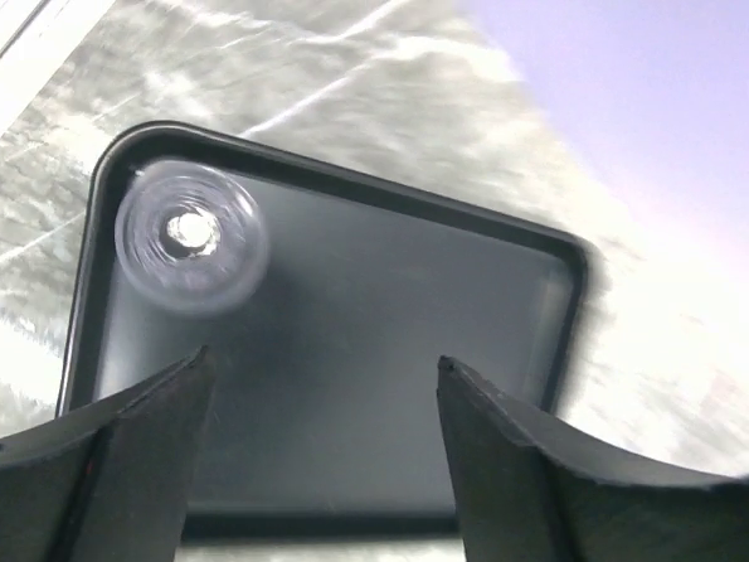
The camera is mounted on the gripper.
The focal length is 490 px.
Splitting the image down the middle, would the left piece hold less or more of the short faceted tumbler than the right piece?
More.
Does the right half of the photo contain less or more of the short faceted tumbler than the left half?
Less.
